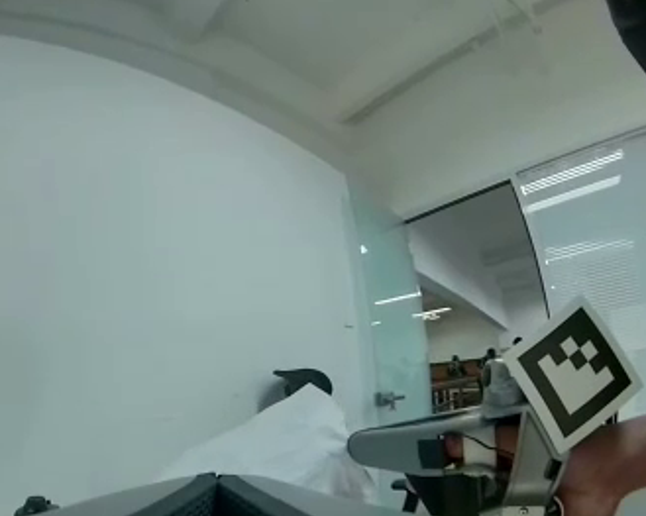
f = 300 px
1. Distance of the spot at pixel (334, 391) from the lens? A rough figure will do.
144 cm
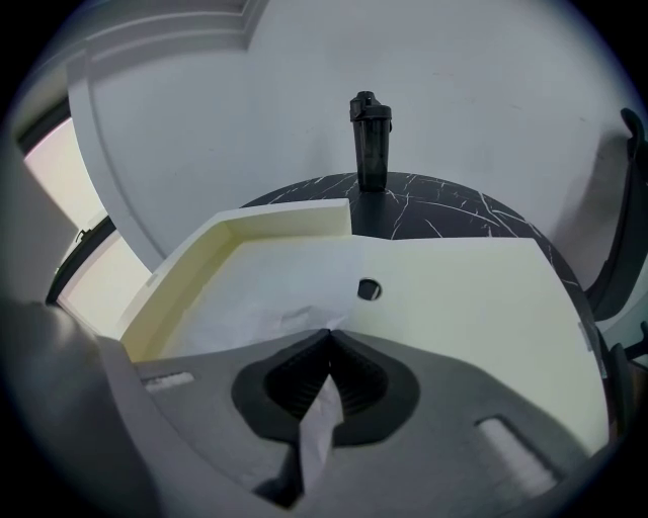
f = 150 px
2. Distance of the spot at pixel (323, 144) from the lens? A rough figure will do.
72 cm
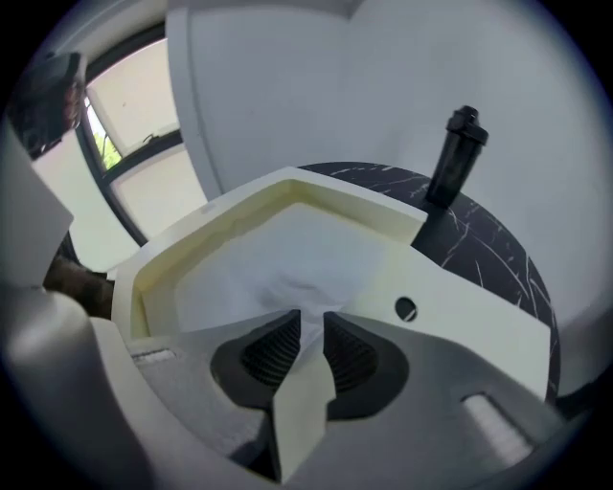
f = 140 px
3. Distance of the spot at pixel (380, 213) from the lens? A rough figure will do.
16 cm
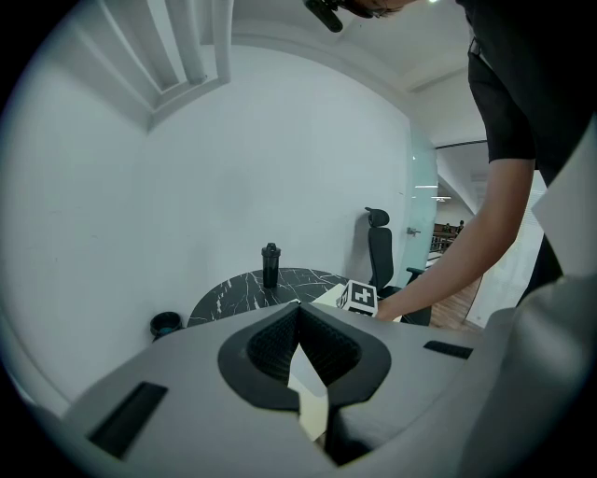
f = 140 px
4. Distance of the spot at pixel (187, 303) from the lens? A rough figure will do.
88 cm
